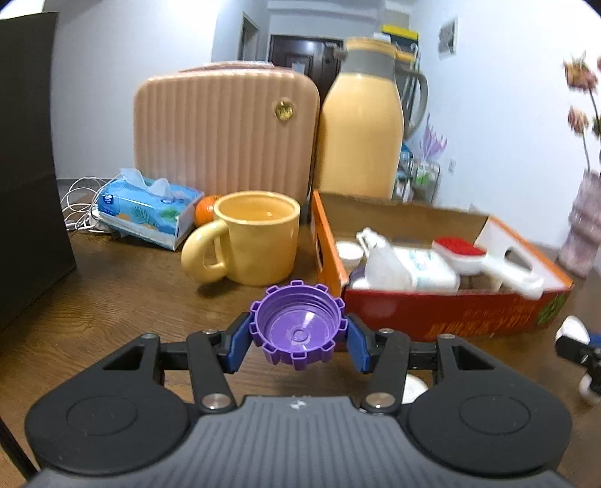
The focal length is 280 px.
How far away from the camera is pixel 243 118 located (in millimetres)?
373

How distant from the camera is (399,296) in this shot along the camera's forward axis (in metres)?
0.203

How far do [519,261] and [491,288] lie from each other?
0.316ft

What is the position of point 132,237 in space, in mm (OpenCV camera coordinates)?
(-251, -19, 370)

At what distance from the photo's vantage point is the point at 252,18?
8.928 feet

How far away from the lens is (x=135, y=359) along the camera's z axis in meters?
0.080

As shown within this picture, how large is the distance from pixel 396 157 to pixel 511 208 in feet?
3.321

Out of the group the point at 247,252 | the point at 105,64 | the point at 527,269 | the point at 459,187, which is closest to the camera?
the point at 247,252

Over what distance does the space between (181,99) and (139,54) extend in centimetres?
281.9

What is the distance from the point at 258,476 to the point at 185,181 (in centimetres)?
45.3

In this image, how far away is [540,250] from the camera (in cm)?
50.0

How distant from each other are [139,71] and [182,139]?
2.774 m

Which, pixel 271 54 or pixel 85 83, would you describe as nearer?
pixel 85 83

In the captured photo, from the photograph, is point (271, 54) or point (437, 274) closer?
point (437, 274)

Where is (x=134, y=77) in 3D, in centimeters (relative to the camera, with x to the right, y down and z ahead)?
(-170.5, -179.4, 211.9)

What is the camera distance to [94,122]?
7.702 ft

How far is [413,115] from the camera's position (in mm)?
2513

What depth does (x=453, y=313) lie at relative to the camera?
21.9cm

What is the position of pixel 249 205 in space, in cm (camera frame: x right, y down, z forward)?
(-6.3, -5.7, 34.7)

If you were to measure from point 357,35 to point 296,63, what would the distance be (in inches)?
44.25

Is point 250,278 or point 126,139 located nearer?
point 250,278

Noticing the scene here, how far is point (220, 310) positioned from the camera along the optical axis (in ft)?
0.877

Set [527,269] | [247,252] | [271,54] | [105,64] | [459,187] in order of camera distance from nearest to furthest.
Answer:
[247,252] < [527,269] < [459,187] < [105,64] < [271,54]
